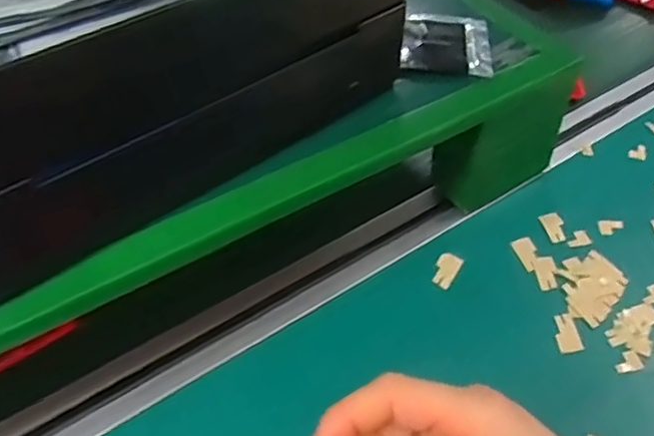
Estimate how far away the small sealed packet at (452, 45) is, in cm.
43.5
